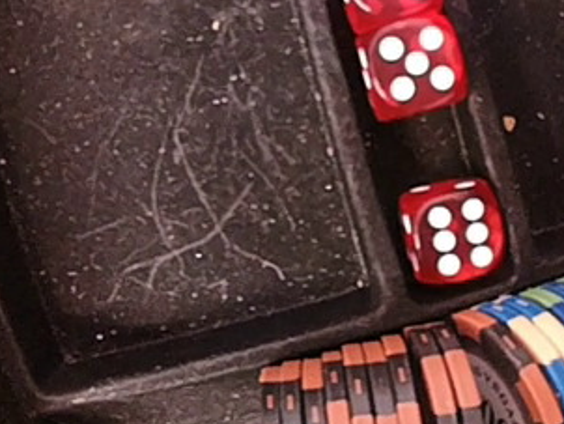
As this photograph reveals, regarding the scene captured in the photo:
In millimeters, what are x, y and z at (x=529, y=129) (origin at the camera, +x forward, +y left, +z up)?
(115, -47, 16)

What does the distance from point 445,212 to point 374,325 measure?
2.3 centimetres

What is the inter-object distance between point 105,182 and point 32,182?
16mm

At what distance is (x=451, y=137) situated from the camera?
0.380 ft

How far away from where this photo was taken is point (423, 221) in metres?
0.104

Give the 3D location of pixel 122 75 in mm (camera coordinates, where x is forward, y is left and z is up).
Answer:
(118, 31, 25)

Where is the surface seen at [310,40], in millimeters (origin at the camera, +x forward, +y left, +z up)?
(107, -5, 29)

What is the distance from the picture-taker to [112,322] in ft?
0.411

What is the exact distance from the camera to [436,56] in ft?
0.327

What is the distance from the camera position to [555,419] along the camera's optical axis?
83mm

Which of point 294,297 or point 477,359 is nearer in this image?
point 477,359

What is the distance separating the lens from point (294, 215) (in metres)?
0.120

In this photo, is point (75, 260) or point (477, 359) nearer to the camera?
point (477, 359)

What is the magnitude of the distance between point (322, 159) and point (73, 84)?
0.051m

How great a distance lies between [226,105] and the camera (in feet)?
0.386

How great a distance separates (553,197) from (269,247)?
0.184ft

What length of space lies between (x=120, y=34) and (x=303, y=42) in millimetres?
35

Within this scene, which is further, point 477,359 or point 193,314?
point 193,314

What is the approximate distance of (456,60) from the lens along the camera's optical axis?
0.099 metres

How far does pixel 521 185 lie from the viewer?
0.116 m

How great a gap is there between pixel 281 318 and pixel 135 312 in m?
0.030
